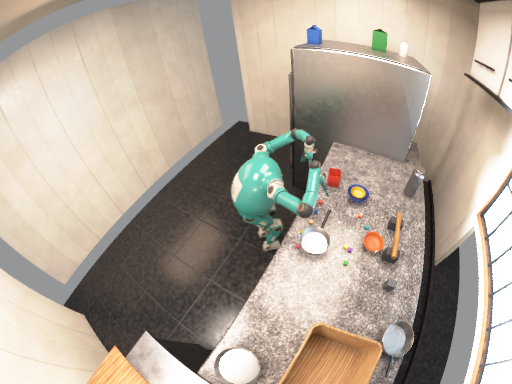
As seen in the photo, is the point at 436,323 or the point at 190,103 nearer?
the point at 436,323

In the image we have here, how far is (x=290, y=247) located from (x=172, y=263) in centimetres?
163.9

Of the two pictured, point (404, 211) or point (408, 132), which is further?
point (408, 132)

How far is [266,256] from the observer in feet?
7.202

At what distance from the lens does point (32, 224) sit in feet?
4.799

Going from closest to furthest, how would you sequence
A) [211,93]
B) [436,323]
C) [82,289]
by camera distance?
[436,323]
[82,289]
[211,93]

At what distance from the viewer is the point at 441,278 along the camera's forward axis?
5.166 feet

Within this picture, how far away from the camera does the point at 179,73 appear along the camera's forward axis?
9.575 ft

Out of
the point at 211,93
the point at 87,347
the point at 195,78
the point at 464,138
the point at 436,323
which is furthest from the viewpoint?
the point at 211,93

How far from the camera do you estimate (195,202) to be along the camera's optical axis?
2871 mm

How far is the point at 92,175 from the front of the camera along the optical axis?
221.6cm

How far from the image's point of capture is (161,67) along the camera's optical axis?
257.4cm

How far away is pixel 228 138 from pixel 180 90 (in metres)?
1.352

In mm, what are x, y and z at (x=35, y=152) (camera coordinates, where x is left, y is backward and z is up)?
(2622, -1363, 470)

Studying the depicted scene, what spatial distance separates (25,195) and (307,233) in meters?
3.176

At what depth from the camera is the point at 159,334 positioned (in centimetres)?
162.8

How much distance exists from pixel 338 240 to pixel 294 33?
274.8cm

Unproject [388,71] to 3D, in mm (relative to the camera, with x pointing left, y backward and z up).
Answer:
(-1084, -1217, 986)

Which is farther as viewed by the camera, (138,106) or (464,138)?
(138,106)

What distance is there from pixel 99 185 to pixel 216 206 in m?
1.803

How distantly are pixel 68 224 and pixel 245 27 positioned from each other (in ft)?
12.994

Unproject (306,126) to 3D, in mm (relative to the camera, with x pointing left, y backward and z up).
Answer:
(-541, -2066, 702)

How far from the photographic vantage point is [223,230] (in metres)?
2.495
